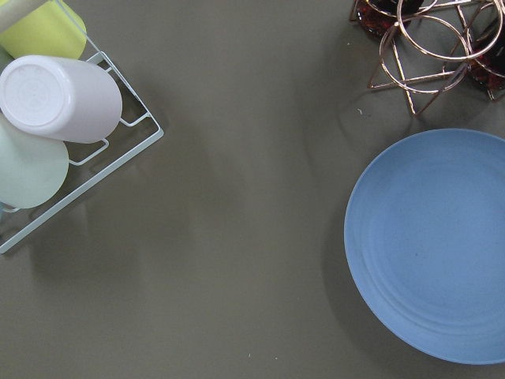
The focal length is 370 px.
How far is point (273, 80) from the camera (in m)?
0.432
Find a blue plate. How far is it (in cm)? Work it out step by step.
Location: (434, 245)
Endpoints: (424, 132), (424, 352)
Apparent span = 352 - 132 = 220 px
Real span ~ 21.6 cm
Depth = focal length * real span / apparent span = 370 * 21.6 / 220 = 36.3 cm
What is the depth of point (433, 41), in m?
0.430
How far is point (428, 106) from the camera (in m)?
0.414
